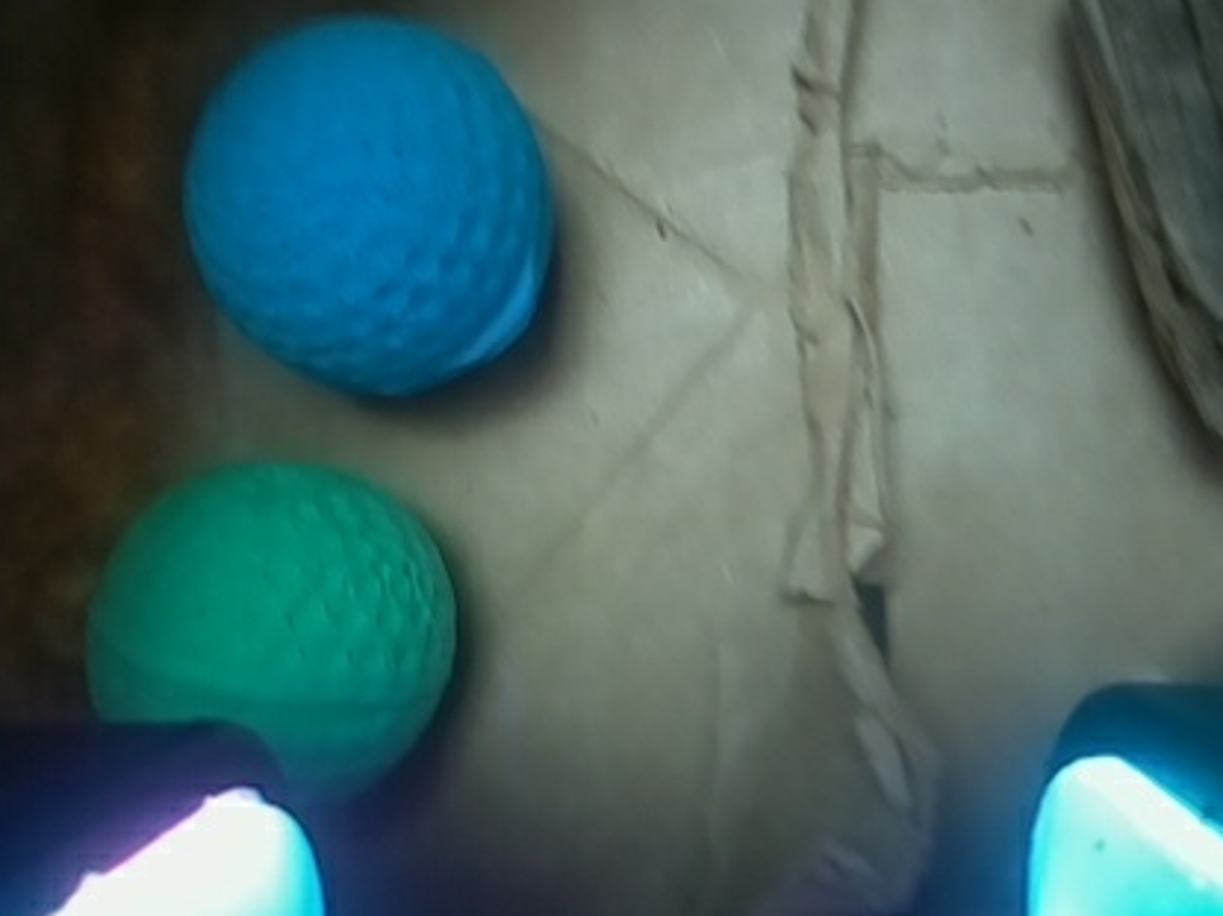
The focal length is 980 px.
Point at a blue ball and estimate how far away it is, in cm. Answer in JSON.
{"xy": [363, 198], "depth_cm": 9.6}
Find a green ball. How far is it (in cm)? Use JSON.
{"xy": [272, 617], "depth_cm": 9.9}
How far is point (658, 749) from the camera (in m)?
0.119
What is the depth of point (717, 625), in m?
0.118
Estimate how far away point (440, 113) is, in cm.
9.9
